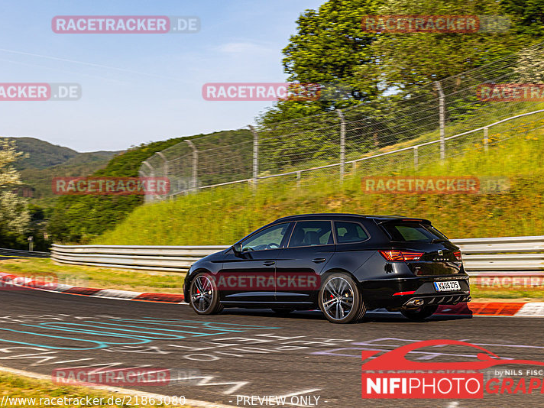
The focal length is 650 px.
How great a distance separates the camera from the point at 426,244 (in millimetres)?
9323

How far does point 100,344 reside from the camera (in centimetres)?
788

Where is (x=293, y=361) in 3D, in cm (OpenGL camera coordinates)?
(22, -159, -659)

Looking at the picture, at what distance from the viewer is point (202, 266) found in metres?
11.2

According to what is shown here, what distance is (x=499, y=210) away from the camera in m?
15.8

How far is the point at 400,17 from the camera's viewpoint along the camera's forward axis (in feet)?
100

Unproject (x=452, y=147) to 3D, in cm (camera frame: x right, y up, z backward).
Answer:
(511, 159, -1839)

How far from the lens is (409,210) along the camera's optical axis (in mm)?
17544

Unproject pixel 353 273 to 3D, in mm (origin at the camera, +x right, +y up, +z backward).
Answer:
(1151, -989, -9216)

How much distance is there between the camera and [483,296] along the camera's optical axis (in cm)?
1193

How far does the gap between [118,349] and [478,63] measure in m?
23.5

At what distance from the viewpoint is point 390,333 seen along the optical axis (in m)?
8.28

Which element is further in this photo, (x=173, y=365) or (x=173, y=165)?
(x=173, y=165)

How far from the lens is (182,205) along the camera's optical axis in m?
24.4

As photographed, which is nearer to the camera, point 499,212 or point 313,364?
point 313,364

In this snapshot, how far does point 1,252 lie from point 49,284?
34583 millimetres

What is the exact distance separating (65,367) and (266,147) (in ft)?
48.0

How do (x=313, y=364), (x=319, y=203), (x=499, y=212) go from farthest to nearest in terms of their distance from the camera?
(x=319, y=203), (x=499, y=212), (x=313, y=364)

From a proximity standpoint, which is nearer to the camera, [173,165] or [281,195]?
[281,195]

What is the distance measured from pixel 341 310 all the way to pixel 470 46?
21930 millimetres

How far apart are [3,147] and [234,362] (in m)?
75.5

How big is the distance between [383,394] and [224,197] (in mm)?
17550

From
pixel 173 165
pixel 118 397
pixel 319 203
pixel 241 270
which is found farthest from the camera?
pixel 173 165
